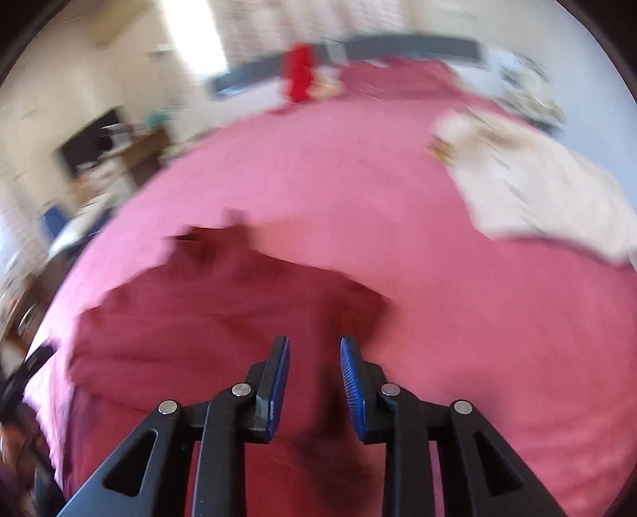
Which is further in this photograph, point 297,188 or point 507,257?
point 297,188

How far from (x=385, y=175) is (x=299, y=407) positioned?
302 millimetres

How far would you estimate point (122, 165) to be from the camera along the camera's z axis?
1396 millimetres

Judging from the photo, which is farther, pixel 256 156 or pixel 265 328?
pixel 256 156

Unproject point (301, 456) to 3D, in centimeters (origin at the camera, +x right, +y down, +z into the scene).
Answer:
(-0.8, 10.8, 11.9)

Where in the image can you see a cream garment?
(538, 187)

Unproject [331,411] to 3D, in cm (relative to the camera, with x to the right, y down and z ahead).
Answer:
(1.1, 8.3, 13.6)

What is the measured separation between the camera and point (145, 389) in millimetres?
167

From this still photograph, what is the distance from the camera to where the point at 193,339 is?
191mm

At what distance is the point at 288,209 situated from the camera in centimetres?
30.7

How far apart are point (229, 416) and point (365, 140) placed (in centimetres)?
49.8

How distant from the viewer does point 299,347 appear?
0.163m

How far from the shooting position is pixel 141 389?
0.549 ft

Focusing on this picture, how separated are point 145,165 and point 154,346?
2.265 metres

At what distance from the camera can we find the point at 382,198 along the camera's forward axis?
0.897ft

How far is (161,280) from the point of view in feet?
0.888

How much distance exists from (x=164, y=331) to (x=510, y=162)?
487mm

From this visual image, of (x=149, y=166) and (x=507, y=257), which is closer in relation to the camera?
(x=507, y=257)
